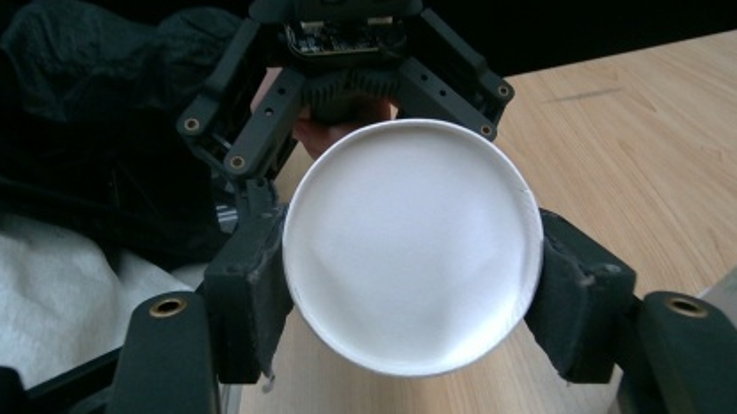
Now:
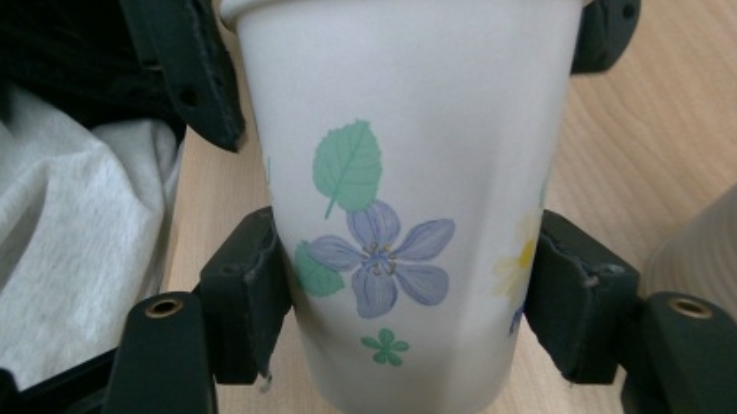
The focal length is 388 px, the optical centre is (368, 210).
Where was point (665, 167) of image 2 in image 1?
hidden
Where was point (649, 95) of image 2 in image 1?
hidden
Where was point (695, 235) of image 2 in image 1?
hidden
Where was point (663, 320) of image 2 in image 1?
on the gripper
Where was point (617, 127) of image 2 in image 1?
hidden
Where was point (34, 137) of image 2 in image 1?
[151, 285]
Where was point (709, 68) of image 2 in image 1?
[644, 241]
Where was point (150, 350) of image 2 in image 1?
on the gripper
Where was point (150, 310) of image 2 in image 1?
on the gripper
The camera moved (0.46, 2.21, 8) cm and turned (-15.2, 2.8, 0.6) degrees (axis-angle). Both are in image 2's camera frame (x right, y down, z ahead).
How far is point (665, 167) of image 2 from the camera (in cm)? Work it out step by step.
Same point in image 1: hidden, so can't triangulate
Depth by eye: about 18.6 cm
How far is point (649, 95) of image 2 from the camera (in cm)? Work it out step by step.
Same point in image 1: hidden, so can't triangulate
Depth by eye: about 20.8 cm
